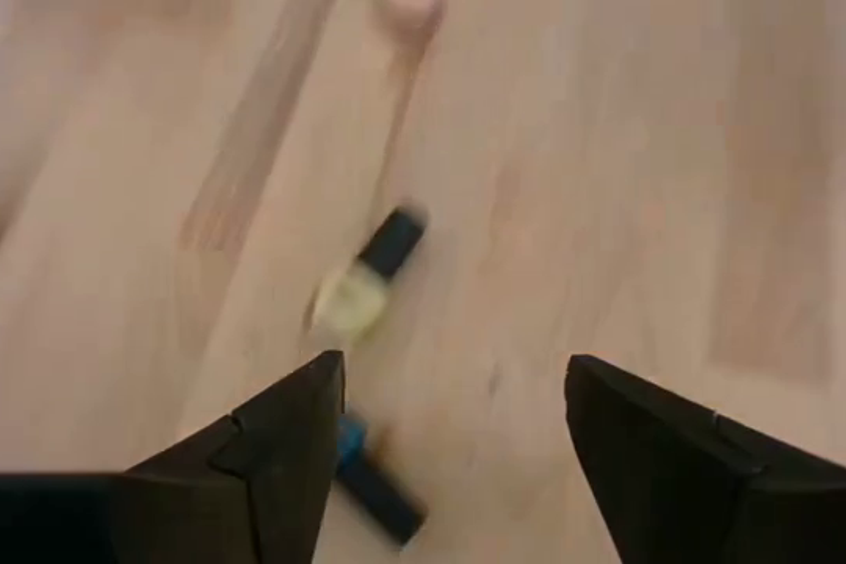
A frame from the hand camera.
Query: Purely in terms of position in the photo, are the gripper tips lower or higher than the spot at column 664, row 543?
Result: Higher.
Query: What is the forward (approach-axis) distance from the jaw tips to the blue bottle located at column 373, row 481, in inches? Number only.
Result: 1.5
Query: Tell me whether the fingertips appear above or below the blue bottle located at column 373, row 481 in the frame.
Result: Above.
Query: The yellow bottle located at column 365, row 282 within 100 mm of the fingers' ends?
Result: Yep.
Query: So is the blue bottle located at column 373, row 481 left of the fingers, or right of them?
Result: left
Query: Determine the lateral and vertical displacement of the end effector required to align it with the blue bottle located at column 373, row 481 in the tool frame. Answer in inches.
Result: left: 0.8; down: 2.6
